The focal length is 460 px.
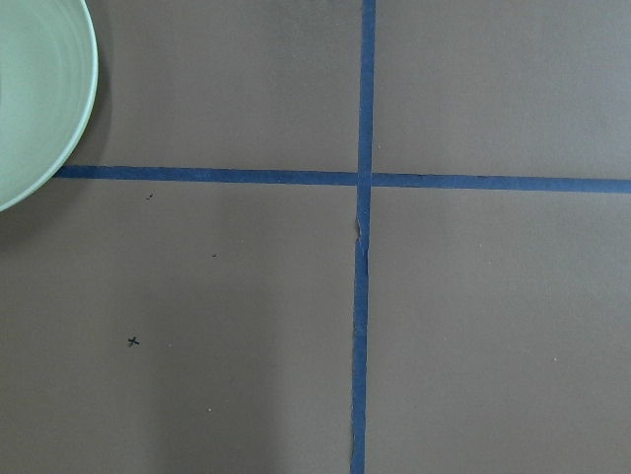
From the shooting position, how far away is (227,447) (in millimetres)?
334

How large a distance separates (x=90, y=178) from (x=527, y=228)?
13.11 inches

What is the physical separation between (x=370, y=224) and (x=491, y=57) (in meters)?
0.160

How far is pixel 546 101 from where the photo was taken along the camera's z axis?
0.350 meters

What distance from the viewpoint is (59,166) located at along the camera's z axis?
313mm

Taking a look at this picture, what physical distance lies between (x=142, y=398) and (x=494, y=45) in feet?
1.236

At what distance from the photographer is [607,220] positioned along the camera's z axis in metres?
0.346

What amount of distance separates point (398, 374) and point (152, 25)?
32.5 cm

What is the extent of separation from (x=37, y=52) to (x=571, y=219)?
0.423 m

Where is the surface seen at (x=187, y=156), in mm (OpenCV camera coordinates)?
(-98, -60, 346)

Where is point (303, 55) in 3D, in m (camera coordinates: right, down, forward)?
(-0.010, -0.138, 0.351)

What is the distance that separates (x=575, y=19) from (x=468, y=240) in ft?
0.634

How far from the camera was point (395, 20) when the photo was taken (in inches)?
13.88

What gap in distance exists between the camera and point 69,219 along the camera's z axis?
0.342m

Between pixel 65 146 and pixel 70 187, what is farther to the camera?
pixel 70 187

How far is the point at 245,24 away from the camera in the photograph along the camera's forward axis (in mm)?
352

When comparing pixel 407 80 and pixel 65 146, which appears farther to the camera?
pixel 407 80

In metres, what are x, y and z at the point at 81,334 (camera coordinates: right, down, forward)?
(-0.175, 0.073, 0.338)

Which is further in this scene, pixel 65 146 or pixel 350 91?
pixel 350 91

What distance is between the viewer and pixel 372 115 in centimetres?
34.8

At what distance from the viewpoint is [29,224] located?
0.342 m
